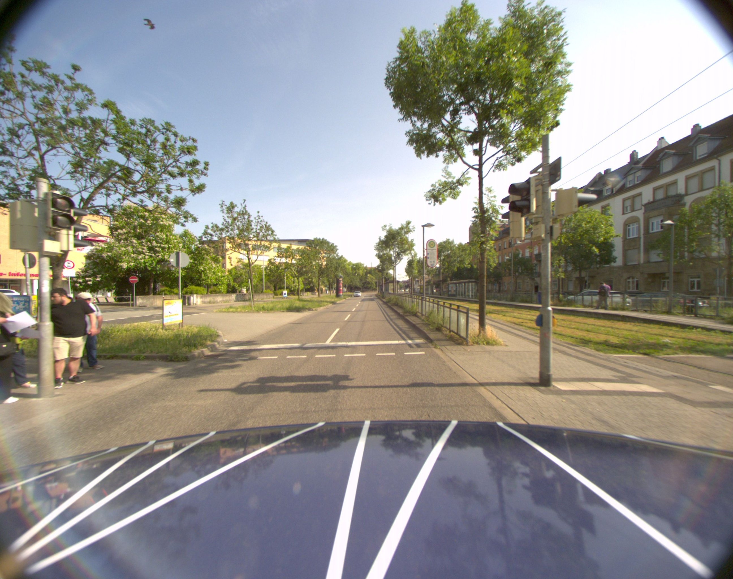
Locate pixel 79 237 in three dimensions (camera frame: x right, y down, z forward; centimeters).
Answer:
(-491, -94, 439)

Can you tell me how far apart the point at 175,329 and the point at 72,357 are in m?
6.27

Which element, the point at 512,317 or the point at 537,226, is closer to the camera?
the point at 537,226

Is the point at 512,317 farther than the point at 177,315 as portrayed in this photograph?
Yes

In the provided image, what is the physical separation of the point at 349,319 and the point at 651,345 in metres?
11.9

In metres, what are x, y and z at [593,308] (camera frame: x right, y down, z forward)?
(15.00, 1.10, 17.14)

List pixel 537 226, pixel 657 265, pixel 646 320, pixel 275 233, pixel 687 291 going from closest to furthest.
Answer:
pixel 537 226
pixel 646 320
pixel 275 233
pixel 687 291
pixel 657 265

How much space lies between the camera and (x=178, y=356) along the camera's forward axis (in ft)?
20.9

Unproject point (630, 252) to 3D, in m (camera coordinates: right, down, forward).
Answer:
(35.37, -5.40, 34.72)

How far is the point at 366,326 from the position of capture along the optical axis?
11.7 metres

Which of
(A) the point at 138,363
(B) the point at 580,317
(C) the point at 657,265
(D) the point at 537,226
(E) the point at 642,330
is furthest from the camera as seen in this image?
(C) the point at 657,265

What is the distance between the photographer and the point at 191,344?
676cm

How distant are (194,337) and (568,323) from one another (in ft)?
52.0

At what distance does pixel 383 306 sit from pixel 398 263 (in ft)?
29.6

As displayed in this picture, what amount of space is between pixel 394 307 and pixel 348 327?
1027cm

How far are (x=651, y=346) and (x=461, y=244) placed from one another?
40.8 m

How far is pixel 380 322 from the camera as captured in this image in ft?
42.6

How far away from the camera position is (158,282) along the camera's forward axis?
24902 millimetres

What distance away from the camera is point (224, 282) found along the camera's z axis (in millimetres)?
33306

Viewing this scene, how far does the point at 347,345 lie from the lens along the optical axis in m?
7.79

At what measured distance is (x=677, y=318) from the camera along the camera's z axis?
11973 millimetres

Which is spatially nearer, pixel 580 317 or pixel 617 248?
pixel 580 317

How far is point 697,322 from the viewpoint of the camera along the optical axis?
10.9 metres
